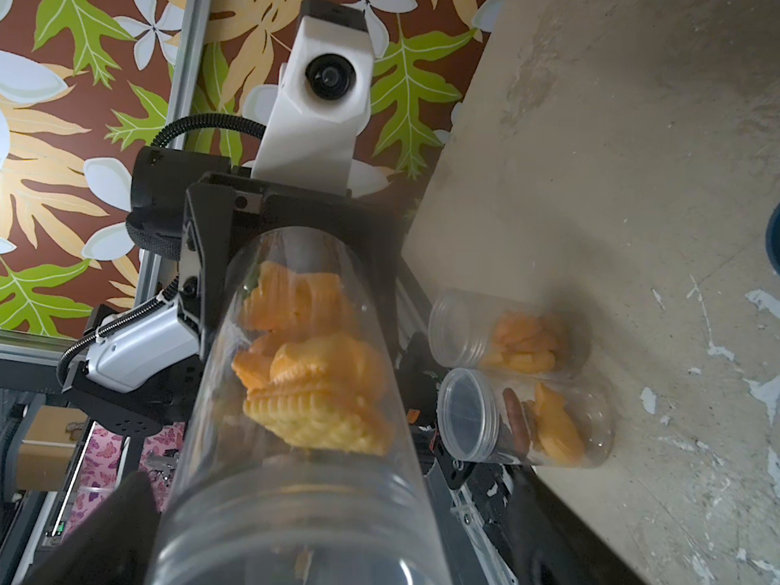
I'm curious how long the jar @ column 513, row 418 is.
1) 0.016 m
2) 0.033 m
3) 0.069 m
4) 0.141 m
4

